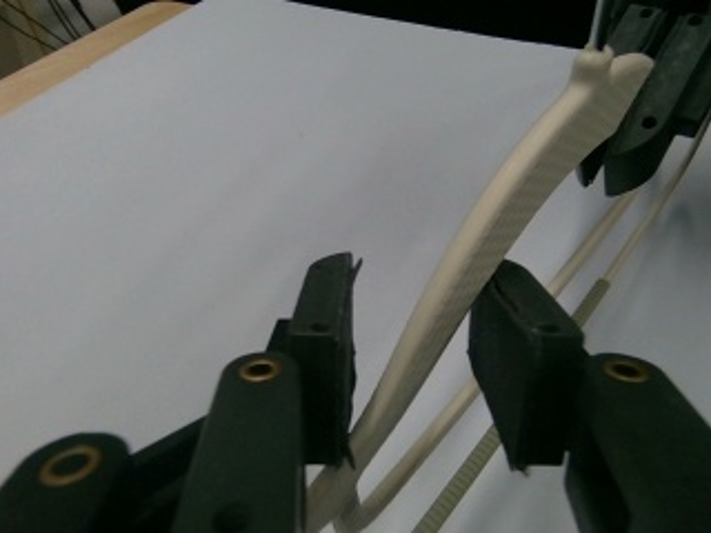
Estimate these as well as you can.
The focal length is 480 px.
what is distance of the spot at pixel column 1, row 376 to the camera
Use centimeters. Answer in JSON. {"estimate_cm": 22.1}
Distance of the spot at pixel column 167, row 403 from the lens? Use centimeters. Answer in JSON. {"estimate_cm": 21.0}
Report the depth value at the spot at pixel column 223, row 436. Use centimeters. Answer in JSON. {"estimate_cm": 6.0}
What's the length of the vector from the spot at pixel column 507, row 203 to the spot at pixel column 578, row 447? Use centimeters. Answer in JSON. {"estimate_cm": 3.9}
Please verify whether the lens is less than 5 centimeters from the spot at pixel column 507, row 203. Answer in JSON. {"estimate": false}
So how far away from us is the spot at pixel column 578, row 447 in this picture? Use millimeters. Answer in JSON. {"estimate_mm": 70}
